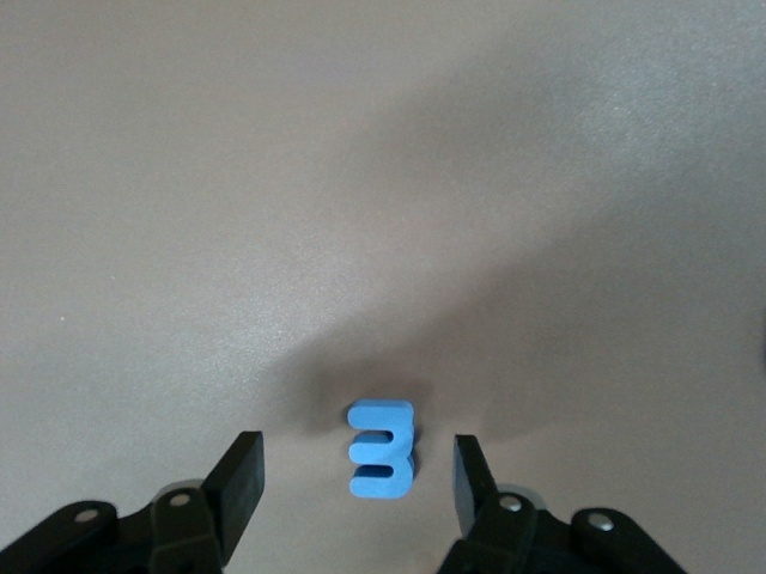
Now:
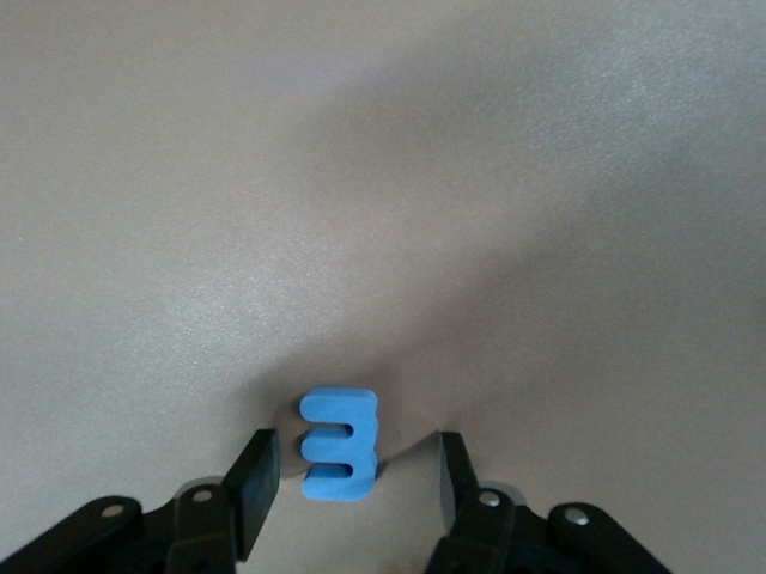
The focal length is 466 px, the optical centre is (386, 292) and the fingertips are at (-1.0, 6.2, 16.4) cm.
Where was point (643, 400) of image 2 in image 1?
[648, 408]
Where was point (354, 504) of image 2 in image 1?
[395, 501]
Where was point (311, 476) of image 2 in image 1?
[357, 476]
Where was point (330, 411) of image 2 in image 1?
[373, 420]
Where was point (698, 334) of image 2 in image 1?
[694, 347]
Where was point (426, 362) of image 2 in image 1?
[455, 376]
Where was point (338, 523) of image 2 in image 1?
[380, 518]
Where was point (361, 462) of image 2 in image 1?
[400, 464]
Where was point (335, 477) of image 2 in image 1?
[378, 477]
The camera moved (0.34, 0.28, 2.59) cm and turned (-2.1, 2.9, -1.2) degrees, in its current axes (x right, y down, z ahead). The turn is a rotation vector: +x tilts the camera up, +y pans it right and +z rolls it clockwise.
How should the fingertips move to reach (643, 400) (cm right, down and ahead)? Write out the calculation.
In image 1: (648, 408)
Lens distortion: small
Corrected for the turn = (648, 408) rotated by (2.1, -2.9, 1.2) degrees = (614, 392)
Shift in x = 614 - 643 = -29 px
Pixels from centre = 614 - 386 = 228 px
Depth = (focal length × move right - pixels from centre × move ahead) / shift = (466 × 0.34 - 228 × 2.59) / (-29) = (158.44 - 590.52) / (-29) = -432.08 / (-29) = 14.9 cm
Right of the camera = (x - centre x) × depth / focal length = (643 - 386) × 14.9 / 466 = 8.2 cm
Down from the camera = (y - centre y) × depth / focal length = (400 - 292) × 14.9 / 466 = 3.5 cm
Offset = (right, down, depth) - fingertips = (8.2, 3.5, 14.9) - (-1.0, 6.2, 16.4) = (9.2, -2.7, -1.5) cm
If I closed now, would that point be between the fingertips? no
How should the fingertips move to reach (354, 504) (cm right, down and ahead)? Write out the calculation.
In image 1: (395, 501)
Lens distortion: small
Corrected for the turn = (395, 501) rotated by (2.1, -2.9, 1.2) degrees = (367, 481)
Shift in y = 481 - 504 = -23 px
Pixels from centre = 481 - 292 = 189 px
Depth = (focal length × move down - pixels from centre × move ahead) / shift = (466 × 0.28 - 189 × 2.59) / (-23) = (130.48 - 489.51) / (-23) = -359.03 / (-23) = 15.6 cm
Right of the camera = (x - centre x) × depth / focal length = (354 - 386) × 15.6 / 466 = -1.1 cm
Down from the camera = (y - centre y) × depth / focal length = (504 - 292) × 15.6 / 466 = 7.1 cm
Offset = (right, down, depth) - fingertips = (-1.1, 7.1, 15.6) - (-1.0, 6.2, 16.4) = (-0.1, 0.9, -0.8) cm
If I closed now, would that point be between the fingertips? yes
